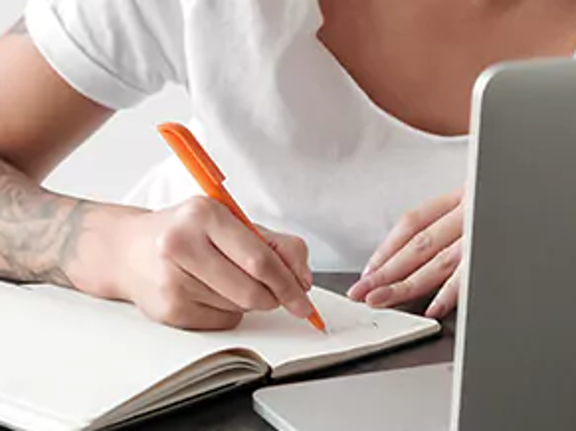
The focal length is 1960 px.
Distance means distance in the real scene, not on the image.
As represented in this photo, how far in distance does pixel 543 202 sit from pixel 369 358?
32 centimetres

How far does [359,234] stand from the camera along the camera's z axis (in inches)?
55.6

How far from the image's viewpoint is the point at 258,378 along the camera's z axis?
1.03 m

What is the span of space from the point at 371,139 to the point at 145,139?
73cm

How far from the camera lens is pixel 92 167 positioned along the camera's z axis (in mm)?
2121

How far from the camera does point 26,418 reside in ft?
3.18

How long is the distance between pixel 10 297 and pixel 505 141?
1.54ft

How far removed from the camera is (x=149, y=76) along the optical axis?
56.8 inches

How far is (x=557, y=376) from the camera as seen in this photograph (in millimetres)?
803

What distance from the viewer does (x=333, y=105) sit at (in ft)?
4.65

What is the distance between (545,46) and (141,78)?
0.97 ft

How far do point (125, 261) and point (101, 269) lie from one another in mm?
30

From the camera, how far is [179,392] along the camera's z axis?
1.00 m

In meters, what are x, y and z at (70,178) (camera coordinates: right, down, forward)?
(-0.24, -0.04, 2.12)

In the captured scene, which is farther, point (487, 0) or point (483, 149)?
point (487, 0)

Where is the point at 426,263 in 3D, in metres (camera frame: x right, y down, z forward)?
(0.08, 0.03, 1.19)

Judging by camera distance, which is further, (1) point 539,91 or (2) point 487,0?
(2) point 487,0

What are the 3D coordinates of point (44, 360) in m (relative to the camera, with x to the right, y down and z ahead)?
(-0.13, 0.08, 1.04)

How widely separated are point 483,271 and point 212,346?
307mm

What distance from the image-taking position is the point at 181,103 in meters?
2.09
